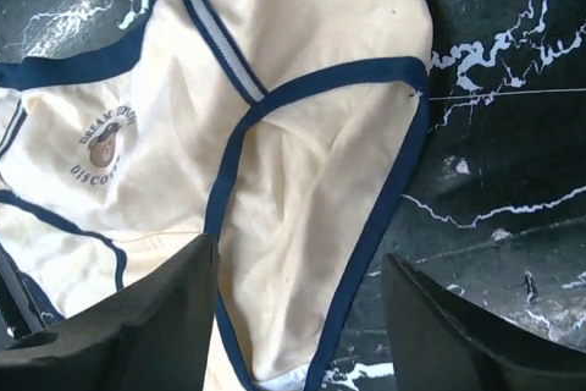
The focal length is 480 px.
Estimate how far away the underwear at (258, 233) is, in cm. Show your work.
Real size ~ 16.3 cm
Opposite edges: (148, 16), (326, 366)
Apparent size = sqrt((326 - 148)**2 + (366 - 16)**2) = 393 px
Distance = focal length * real size / apparent size = 480 * 16.3 / 393 = 19.9 cm
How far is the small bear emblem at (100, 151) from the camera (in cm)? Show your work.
Real size ~ 1.9 cm
Opposite edges: (97, 167), (106, 126)
Apparent size = sqrt((106 - 97)**2 + (167 - 126)**2) = 42 px
Distance = focal length * real size / apparent size = 480 * 1.9 / 42 = 21.7 cm
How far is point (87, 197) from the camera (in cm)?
20.5
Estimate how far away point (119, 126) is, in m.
0.209
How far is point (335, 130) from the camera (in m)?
0.178
